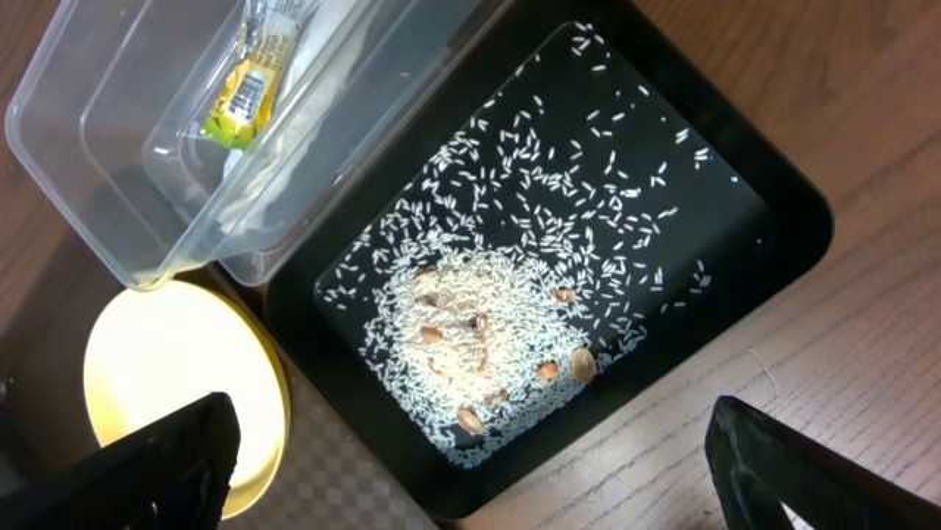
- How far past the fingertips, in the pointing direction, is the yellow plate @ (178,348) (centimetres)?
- 23.2 cm
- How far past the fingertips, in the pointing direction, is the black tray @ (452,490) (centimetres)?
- 15.0 cm
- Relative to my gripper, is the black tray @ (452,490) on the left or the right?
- left
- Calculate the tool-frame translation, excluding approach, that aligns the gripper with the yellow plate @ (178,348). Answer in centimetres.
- left: 22.4 cm and down: 14.1 cm
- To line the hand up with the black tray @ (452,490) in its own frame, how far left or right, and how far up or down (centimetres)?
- left: 1.0 cm and down: 19.5 cm
